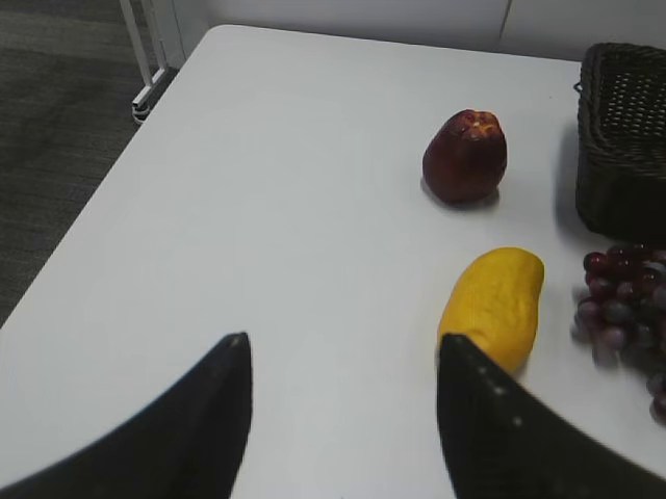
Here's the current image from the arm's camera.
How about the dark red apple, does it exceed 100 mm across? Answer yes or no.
No.
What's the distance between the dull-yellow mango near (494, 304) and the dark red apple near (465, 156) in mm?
~135 mm.
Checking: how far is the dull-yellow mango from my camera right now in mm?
~335 mm.
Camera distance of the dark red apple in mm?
~415 mm.
